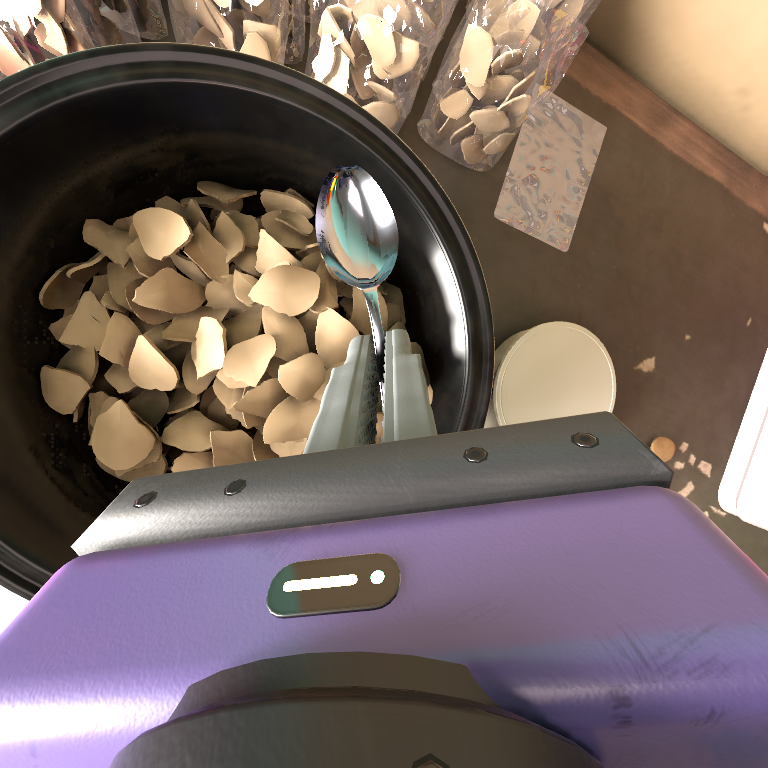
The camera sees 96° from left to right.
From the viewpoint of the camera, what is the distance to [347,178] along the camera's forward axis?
0.18 meters

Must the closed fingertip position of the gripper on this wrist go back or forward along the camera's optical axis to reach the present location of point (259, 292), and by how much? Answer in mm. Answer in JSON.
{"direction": "forward", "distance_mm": 38}

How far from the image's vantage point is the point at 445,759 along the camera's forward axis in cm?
2.8

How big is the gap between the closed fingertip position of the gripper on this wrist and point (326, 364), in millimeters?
71

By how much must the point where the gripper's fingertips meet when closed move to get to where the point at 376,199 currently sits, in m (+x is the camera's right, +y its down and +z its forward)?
(-0.003, -0.082, -0.002)

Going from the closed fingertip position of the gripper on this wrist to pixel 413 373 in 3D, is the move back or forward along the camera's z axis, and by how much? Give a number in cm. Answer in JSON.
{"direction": "back", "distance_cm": 5.7}

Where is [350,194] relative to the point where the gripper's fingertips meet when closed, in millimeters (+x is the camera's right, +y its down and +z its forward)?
(-17, -85, 0)

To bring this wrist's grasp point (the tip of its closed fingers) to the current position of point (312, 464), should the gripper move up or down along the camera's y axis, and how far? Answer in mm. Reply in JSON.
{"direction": "down", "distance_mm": 34}

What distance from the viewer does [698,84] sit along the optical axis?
1.255 ft

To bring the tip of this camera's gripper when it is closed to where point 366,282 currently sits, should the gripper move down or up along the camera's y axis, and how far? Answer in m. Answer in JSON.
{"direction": "up", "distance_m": 0.038}

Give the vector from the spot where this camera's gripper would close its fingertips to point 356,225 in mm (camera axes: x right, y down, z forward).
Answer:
(-14, -71, 4)

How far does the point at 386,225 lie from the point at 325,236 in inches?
1.31

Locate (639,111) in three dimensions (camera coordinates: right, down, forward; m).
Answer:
(0.295, -0.315, 0.398)

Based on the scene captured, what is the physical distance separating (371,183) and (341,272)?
0.05 m

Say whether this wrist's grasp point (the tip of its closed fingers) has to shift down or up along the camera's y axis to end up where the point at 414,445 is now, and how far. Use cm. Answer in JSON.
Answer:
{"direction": "down", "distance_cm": 3.0}

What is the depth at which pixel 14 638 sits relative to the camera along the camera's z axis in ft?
0.17

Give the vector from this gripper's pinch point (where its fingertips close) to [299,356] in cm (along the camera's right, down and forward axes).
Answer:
(-5.7, -0.2, 5.2)

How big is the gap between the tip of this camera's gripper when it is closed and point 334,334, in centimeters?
6.8

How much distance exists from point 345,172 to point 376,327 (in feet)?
0.27

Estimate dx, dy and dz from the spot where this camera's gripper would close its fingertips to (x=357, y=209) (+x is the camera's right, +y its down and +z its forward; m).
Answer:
(-0.014, -0.079, 0.003)
